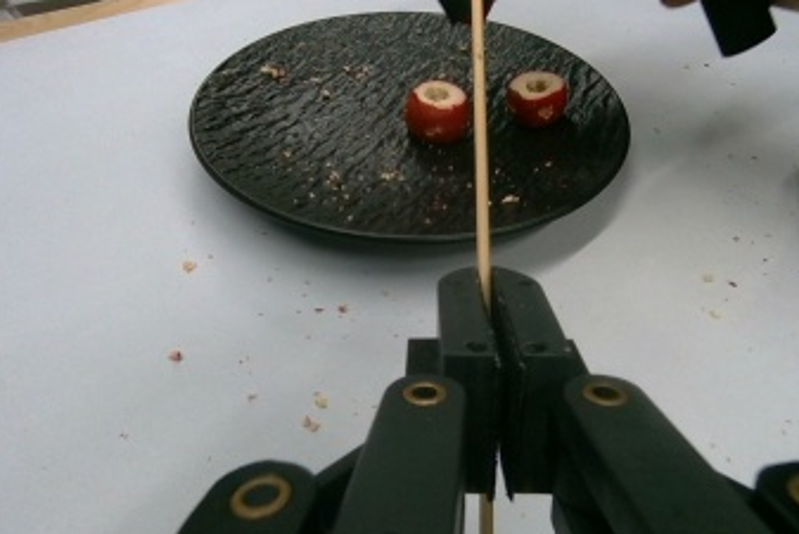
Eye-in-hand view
<question>To protect a centred gripper from the cored red fruit at pixel column 537, row 96, on which side should a bumper pad go, right or left?</question>
<answer>Right</answer>
<question>Does the right side of the frame lie nearer to the cored red fruit at pixel column 537, row 96 than the left side does?</question>
<answer>Yes</answer>
